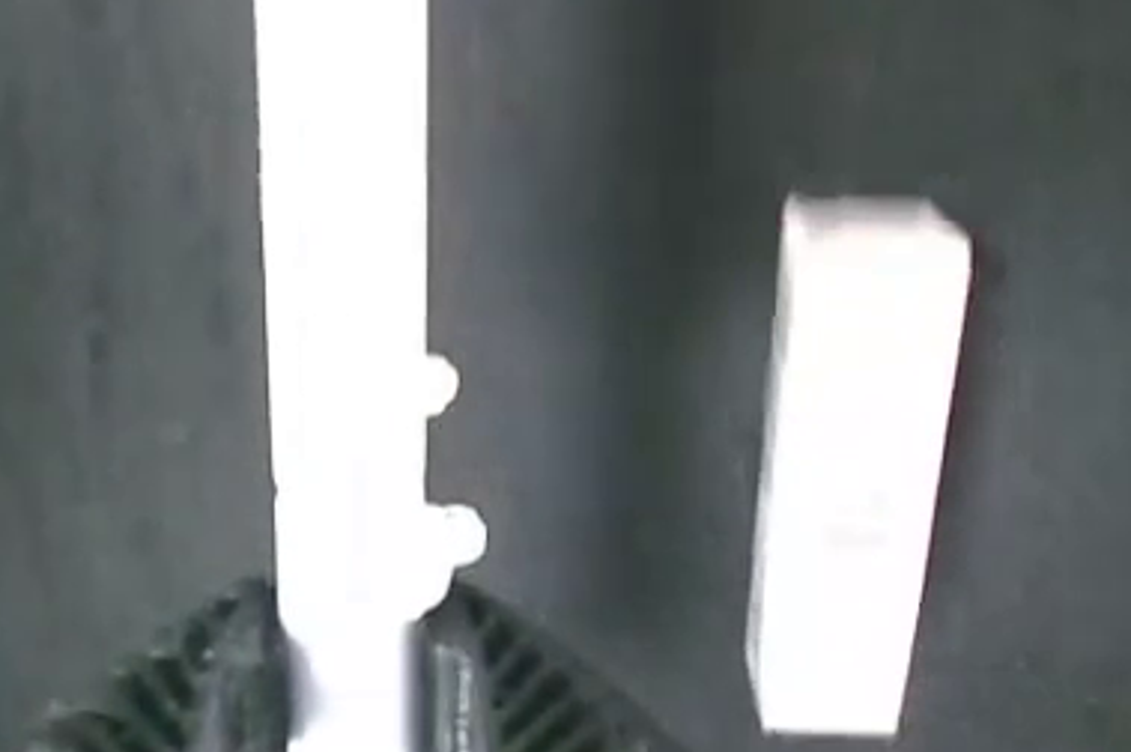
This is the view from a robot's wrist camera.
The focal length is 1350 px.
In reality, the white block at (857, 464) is 0.019 m wide.
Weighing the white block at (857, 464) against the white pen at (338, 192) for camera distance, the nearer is the white pen.
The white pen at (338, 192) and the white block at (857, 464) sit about 0.070 m from each other.
